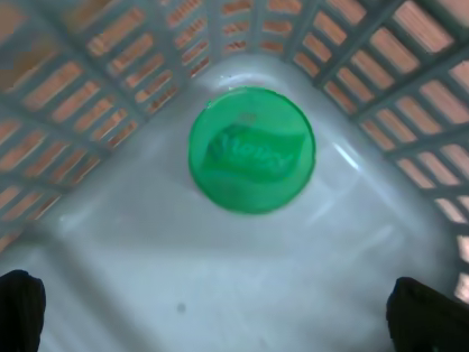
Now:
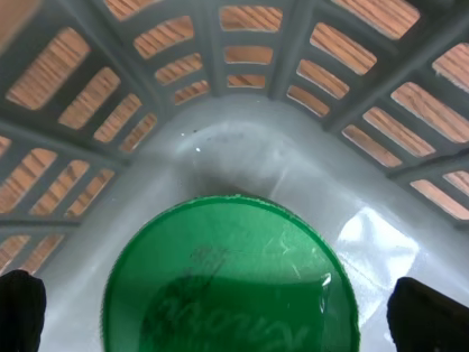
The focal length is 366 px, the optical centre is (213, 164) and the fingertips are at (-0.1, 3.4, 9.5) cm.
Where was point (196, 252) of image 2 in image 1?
[241, 115]
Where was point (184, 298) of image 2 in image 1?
[231, 135]
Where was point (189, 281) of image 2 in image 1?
[235, 128]
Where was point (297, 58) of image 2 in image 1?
[305, 33]
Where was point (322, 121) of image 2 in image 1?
[313, 79]
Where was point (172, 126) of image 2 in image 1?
[217, 68]
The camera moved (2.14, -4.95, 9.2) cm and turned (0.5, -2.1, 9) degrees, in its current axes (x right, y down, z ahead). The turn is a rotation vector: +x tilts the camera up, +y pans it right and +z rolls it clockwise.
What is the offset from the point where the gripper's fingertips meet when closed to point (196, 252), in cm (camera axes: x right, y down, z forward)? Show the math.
In image 1: (241, 115)
Lens distortion: small
Corrected for the turn = (241, 115) rotated by (-0.5, 2.1, -9) degrees = (247, 113)
Disparity in y = 113 − 252 = -139 px
Pixels from centre = 113 − 164 = -51 px
Depth = (focal length × move down − pixels from centre × move ahead) / disparity = (366 × (-4.95) − (-51) × 9.2) / (-139) = (-1811.7 − (-469.2)) / (-139) = -1342.5 / (-139) = 9.7 cm
Right of the camera = (x − centre x) × depth / focal length = (196 − 213) × 9.7 / 366 = -0.5 cm
Down from the camera = (y − centre y) × depth / focal length = (252 − 164) × 9.7 / 366 = 2.3 cm
Offset = (right, down, depth) − fingertips = (-0.5, 2.3, 9.7) − (-0.1, 3.4, 9.5) = (-0.4, -1.1, 0.2) cm
Between the fingers? maybe
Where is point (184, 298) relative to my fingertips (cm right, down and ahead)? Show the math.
In image 1: (231, 135)
Lens distortion: small
Corrected for the turn = (231, 135) rotated by (-0.5, 2.1, -9) degrees = (240, 135)
Disparity in y = 135 − 298 = -163 px
Pixels from centre = 135 − 164 = -29 px
Depth = (focal length × move down − pixels from centre × move ahead) / disparity = (366 × (-4.95) − (-29) × 9.2) / (-163) = (-1811.7 − (-266.8)) / (-163) = -1544.9 / (-163) = 9.5 cm
Right of the camera = (x − centre x) × depth / focal length = (184 − 213) × 9.5 / 366 = -0.8 cm
Down from the camera = (y − centre y) × depth / focal length = (298 − 164) × 9.5 / 366 = 3.5 cm
Offset = (right, down, depth) − fingertips = (-0.8, 3.5, 9.5) − (-0.1, 3.4, 9.5) = (-0.7, 0.1, 0.0) cm
Between the fingers? yes
